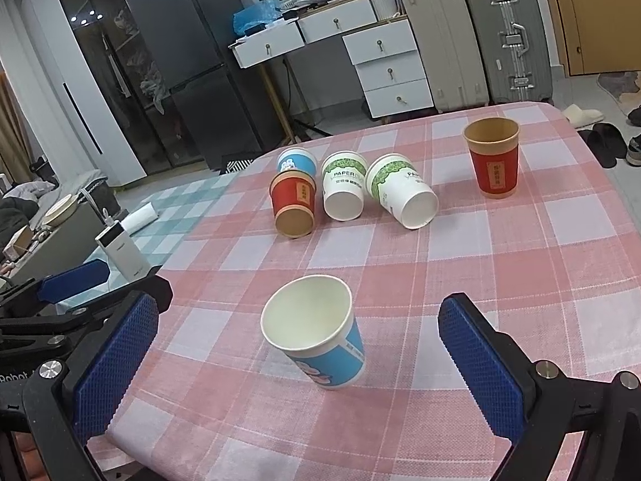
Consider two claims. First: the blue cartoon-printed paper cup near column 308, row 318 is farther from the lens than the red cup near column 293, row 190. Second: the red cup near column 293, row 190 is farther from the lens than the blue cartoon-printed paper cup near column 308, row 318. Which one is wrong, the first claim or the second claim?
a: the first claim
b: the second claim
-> a
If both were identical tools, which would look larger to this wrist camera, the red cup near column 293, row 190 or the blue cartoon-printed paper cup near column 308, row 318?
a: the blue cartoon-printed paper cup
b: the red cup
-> a
